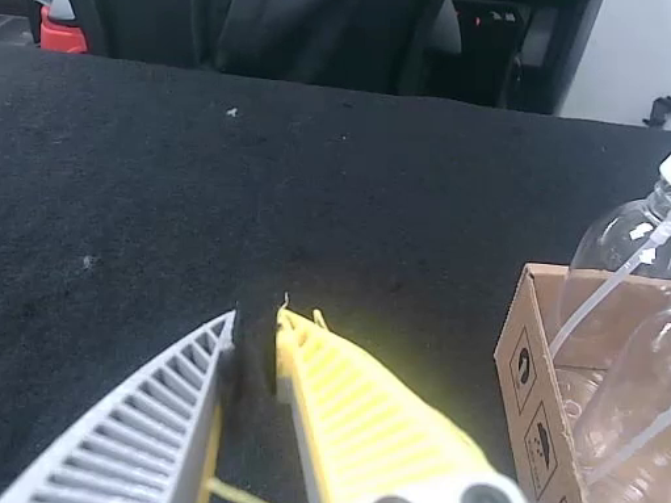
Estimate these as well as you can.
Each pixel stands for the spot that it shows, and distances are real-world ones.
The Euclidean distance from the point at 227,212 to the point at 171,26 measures 398 millimeters.
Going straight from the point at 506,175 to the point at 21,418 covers 277 millimeters.
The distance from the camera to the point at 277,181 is 334 millimeters.
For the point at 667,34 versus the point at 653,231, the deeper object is the point at 667,34.
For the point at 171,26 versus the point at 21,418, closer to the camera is the point at 21,418.
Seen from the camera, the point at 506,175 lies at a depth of 356 millimeters.
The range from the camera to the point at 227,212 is 311 millimeters.
